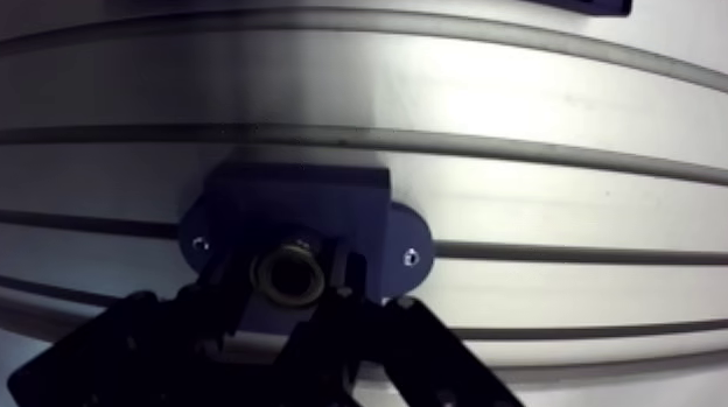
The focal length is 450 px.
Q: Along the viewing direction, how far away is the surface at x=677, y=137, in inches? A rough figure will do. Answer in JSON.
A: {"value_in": 7}
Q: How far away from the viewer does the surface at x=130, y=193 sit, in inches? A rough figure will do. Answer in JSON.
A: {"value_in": 8}
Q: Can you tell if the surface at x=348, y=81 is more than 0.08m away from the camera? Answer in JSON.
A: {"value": true}
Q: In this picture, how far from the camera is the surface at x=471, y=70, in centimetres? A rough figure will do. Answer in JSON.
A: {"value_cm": 17}
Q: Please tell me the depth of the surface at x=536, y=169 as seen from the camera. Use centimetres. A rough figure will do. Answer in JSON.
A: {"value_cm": 19}
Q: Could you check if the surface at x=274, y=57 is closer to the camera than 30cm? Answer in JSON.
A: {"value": true}
